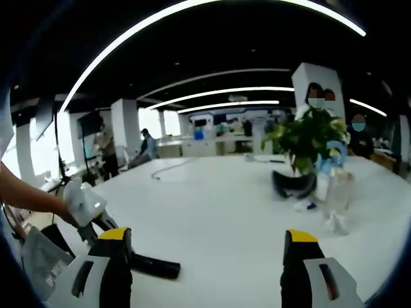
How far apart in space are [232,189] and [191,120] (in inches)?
194.58

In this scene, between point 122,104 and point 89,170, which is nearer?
point 89,170

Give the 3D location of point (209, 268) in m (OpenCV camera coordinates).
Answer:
(0.006, 0.203, 0.210)

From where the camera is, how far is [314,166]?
1.180 feet

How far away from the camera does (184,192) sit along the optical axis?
0.564 meters

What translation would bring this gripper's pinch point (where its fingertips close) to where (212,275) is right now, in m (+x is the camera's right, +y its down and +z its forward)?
(-0.001, 0.151, 0.067)

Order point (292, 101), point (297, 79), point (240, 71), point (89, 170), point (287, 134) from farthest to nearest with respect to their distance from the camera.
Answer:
point (292, 101) → point (240, 71) → point (297, 79) → point (89, 170) → point (287, 134)

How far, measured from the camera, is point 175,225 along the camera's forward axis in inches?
13.98

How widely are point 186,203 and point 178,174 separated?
1.193 ft

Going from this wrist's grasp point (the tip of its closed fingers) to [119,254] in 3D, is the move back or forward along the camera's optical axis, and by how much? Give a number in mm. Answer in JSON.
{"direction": "back", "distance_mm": 69}

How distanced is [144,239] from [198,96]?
17.904 feet

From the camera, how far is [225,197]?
487 millimetres

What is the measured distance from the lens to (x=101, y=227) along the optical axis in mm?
205

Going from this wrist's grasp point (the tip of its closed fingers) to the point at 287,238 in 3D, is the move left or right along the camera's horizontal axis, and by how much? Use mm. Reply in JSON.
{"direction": "right", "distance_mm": 53}

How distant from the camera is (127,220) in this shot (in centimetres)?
37.5

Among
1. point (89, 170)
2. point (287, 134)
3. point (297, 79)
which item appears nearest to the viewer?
point (287, 134)

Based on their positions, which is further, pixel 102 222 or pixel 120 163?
pixel 120 163

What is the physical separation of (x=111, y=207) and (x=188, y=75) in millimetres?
3754

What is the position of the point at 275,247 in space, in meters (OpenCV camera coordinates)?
(0.153, 0.180, 0.234)

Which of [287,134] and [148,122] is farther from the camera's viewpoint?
[148,122]

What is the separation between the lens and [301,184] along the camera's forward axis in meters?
0.406

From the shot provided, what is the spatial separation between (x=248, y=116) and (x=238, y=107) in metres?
0.524

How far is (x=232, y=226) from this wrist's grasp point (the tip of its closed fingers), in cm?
23.6

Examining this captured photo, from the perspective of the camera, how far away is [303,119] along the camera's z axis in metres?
0.400

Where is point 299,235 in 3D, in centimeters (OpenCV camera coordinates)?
(7.2, 5.4, 7.7)

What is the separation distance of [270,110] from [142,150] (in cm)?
431.2

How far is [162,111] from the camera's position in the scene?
5.145 metres
